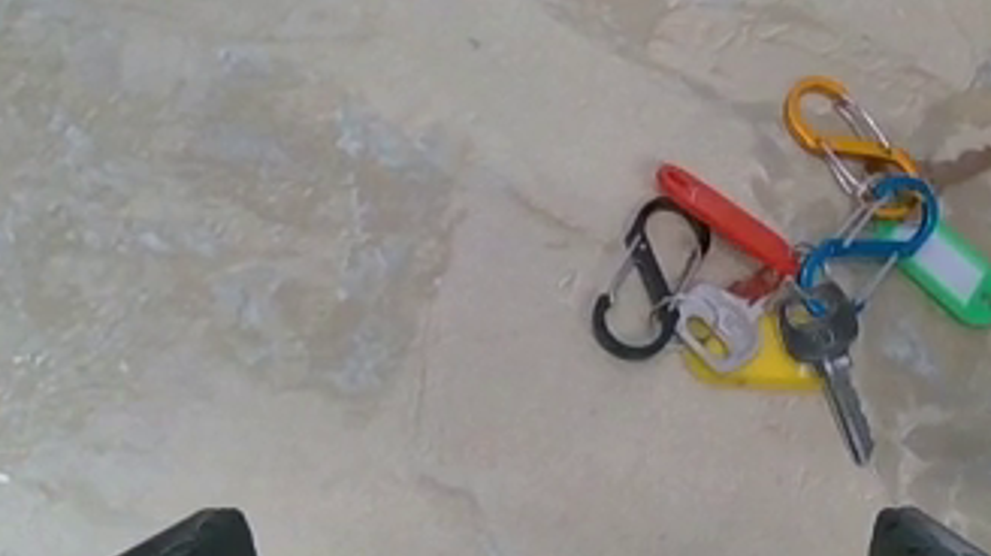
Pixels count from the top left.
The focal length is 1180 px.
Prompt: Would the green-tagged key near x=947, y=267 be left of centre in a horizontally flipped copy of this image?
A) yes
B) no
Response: A

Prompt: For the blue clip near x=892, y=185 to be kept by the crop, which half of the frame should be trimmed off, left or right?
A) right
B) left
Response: B

